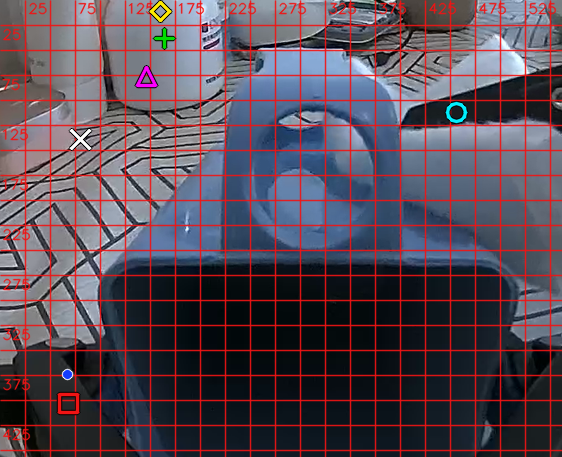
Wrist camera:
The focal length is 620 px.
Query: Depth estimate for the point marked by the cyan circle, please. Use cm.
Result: about 13.2 cm
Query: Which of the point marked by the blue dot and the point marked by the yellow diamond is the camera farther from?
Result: the point marked by the yellow diamond
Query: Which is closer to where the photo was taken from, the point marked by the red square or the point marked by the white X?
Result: the point marked by the red square
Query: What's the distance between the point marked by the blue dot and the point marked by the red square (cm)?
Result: about 0.9 cm
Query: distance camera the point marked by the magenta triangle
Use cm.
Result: about 36.9 cm
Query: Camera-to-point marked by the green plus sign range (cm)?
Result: about 35.9 cm
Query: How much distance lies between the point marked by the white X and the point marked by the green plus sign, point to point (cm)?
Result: about 7.9 cm
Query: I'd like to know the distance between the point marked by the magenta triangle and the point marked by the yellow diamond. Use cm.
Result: about 4.0 cm
